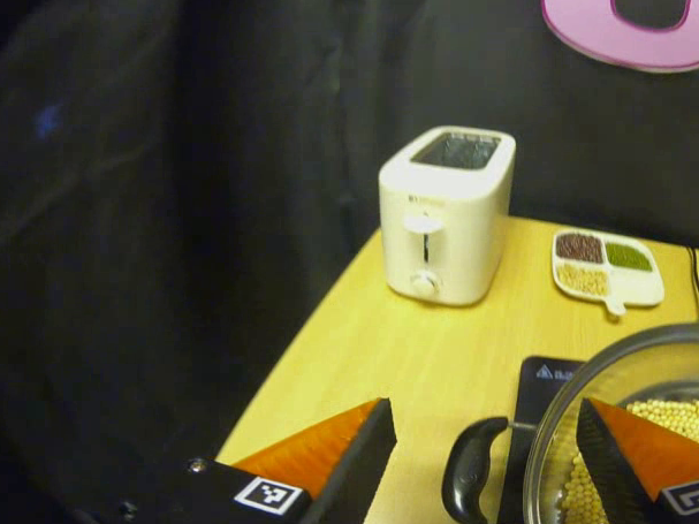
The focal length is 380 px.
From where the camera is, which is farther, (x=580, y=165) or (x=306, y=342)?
(x=580, y=165)

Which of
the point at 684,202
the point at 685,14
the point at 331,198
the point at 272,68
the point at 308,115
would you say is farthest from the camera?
the point at 331,198

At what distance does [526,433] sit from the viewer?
0.703 ft

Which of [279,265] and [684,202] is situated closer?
[684,202]

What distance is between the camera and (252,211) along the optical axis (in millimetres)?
601

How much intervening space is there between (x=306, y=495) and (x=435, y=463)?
0.217 m

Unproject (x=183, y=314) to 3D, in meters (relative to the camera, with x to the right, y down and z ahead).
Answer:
(-0.283, 0.095, 0.561)

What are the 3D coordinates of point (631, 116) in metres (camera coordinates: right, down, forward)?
(0.357, -0.229, 0.347)

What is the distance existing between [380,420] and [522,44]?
520 millimetres

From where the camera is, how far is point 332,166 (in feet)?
2.114

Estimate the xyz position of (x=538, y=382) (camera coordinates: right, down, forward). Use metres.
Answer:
(0.138, 0.110, 0.244)

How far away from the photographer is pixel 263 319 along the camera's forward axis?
2.285ft

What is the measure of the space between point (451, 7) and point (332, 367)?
0.544 metres

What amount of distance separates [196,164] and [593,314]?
22.57 inches

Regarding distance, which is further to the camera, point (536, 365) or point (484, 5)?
point (484, 5)

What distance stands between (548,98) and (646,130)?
0.492 feet

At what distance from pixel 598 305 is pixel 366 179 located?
1.465 ft

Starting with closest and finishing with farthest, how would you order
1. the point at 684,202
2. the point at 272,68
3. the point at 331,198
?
1. the point at 684,202
2. the point at 272,68
3. the point at 331,198

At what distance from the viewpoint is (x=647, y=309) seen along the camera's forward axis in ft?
1.077

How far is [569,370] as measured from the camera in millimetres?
244

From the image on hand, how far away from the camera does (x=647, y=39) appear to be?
10.56 inches

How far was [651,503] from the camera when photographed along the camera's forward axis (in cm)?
5.0

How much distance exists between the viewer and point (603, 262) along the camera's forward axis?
394mm
